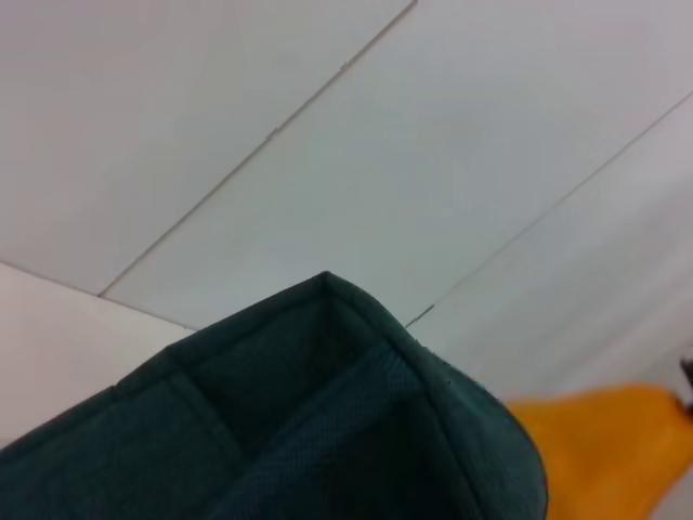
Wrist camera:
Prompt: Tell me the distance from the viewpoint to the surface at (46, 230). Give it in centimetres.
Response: ~41.0 centimetres.

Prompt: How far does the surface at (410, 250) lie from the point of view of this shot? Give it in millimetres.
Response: ~636 millimetres.

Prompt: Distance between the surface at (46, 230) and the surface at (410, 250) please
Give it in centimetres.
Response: ~33.7 centimetres.

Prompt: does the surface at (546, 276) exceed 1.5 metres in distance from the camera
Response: No.

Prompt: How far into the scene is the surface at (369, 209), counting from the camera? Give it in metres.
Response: ~0.554 metres.

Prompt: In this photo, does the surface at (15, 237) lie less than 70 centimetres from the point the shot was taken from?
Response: Yes.

